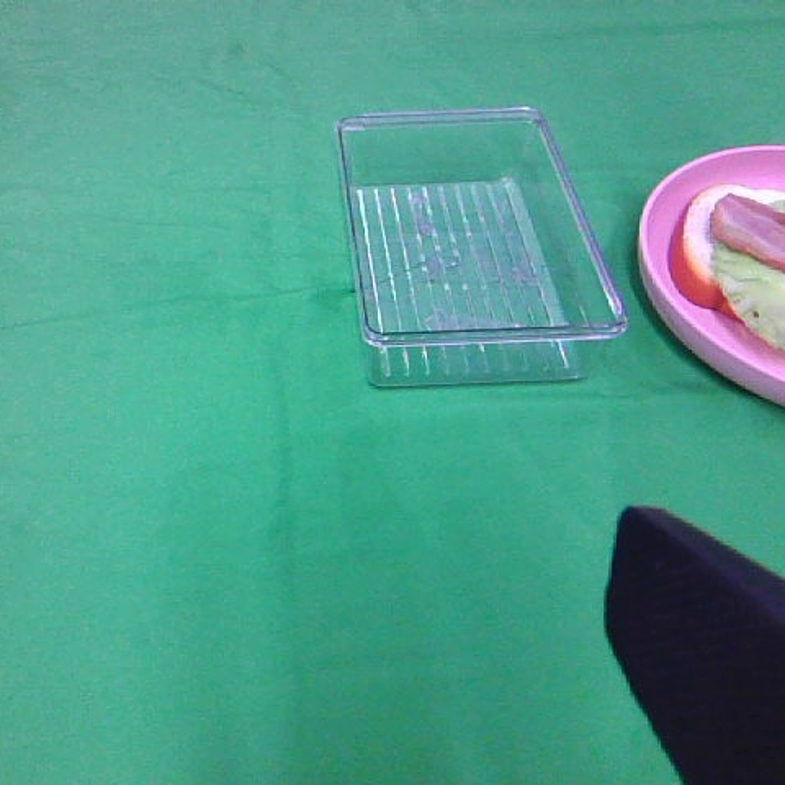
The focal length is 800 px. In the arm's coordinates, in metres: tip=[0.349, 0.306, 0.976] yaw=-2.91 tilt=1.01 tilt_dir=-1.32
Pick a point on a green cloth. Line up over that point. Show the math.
Green cloth: pixel (69, 334)
Going straight down, the gripper lands: below the image
Error right in the image: about -0.125 m
Error up in the image: about 0.249 m
Image right, in the arm's axes = (cos(yaw), sin(yaw)) = (cos(-2.91), sin(-2.91)) = (-0.973, -0.230)
Image up, in the arm's axes = (-sin(yaw), cos(yaw)) = (0.230, -0.973)
Move = error right * image right + error up * image up = -0.125 * (-0.973, -0.230) + 0.249 * (0.230, -0.973) = (0.179, -0.214) m
New position = tip + move = (0.349, 0.306) + (0.179, -0.214) = (0.528, 0.092) m
Distance to move = sqrt(0.179^2 + (-0.214)^2) = 0.279 m
Lined up already (within 0.02 m)? 0.279 >= 0.02, so no
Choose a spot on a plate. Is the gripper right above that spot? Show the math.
Plate: pixel (774, 375)
Going straight down, the gripper lands: below the image
Error right in the image: about 0.250 m
Error up in the image: about 0.196 m
Image right, in the arm's axes = (cos(yaw), sin(yaw)) = (cos(-2.91), sin(-2.91)) = (-0.973, -0.230)
Image up, in the arm's axes = (-sin(yaw), cos(yaw)) = (0.230, -0.973)
Move = error right * image right + error up * image up = 0.250 * (-0.973, -0.230) + 0.196 * (0.230, -0.973) = (-0.198, -0.248) m
New position = tip + move = (0.349, 0.306) + (-0.198, -0.248) = (0.151, 0.058) m
Distance to move = sqrt((-0.198)^2 + (-0.248)^2) = 0.317 m
Lined up (within 0.02 m)? 0.317 >= 0.02, so no
